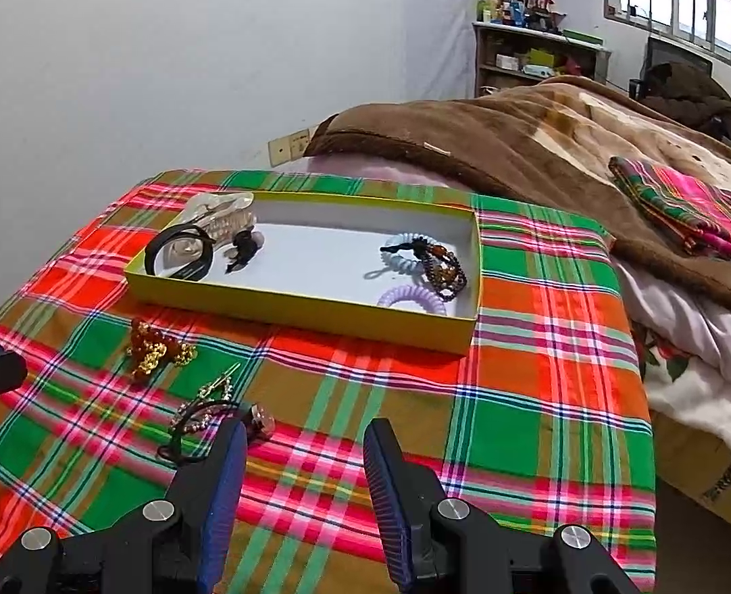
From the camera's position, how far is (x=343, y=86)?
139.4 centimetres

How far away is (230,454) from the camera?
0.096 meters

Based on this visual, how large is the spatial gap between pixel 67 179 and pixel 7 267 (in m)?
0.261

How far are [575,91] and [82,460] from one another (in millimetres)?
1546

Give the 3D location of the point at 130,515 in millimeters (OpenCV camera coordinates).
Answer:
(-46, 44, 65)

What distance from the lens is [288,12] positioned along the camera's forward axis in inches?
42.41

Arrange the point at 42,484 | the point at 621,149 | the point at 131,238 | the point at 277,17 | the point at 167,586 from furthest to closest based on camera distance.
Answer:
the point at 277,17 → the point at 621,149 → the point at 131,238 → the point at 42,484 → the point at 167,586

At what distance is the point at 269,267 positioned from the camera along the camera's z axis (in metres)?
0.352

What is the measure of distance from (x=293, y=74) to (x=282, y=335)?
47.14 inches

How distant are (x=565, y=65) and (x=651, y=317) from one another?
2077mm

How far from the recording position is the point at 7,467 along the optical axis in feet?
0.607

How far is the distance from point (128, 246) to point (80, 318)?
0.113 metres

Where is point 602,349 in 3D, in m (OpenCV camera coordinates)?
(0.182, 0.036, 0.277)

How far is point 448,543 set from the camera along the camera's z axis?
71 mm

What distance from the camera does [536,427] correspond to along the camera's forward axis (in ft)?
0.754

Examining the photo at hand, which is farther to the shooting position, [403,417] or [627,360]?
[627,360]

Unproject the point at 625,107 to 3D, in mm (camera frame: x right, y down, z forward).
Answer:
(1092, -779, 1327)

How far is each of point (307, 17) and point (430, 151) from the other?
0.982 meters

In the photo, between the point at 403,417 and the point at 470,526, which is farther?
the point at 403,417

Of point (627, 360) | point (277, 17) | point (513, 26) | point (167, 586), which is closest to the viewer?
point (167, 586)

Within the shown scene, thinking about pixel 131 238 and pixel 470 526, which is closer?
pixel 470 526

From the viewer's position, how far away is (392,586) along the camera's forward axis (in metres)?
0.160

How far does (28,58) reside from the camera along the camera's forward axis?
1.862 ft
